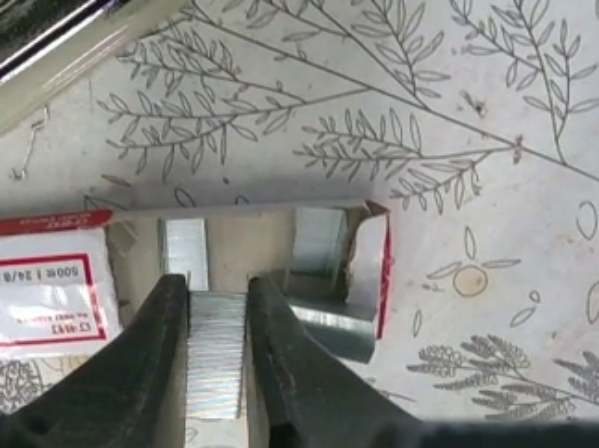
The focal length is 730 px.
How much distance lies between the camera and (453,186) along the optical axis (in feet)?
0.631

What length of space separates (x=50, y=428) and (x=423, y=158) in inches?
5.35

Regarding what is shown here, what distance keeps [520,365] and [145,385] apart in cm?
15.1

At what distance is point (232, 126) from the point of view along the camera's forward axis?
0.602ft

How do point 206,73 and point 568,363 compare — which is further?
point 568,363

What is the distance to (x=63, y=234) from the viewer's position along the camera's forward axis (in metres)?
0.178

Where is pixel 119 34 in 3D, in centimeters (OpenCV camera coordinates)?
(-4.1, -4.3, 16.0)

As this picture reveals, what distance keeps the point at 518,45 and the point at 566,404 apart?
0.106m

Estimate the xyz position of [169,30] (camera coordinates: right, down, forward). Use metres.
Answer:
(-0.032, -0.047, 0.173)

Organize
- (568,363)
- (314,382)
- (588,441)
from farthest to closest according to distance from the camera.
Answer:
(568,363)
(314,382)
(588,441)

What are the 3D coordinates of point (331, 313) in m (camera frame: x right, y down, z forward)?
(0.008, 0.023, 0.191)

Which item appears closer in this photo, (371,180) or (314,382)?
(314,382)

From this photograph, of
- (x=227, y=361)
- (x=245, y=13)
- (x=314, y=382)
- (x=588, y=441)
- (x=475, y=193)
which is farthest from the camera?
(x=475, y=193)

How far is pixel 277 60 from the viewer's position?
0.583 ft

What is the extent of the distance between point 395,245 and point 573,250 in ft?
0.155

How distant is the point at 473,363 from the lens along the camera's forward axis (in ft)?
0.699

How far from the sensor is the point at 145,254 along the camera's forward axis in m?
0.194

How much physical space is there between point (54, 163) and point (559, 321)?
14.4cm

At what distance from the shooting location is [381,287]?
0.639 feet

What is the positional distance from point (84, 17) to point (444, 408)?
14.8 centimetres

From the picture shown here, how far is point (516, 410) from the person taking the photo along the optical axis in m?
0.220

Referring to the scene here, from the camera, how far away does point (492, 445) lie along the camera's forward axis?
0.035 meters

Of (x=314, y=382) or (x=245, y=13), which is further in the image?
(x=245, y=13)
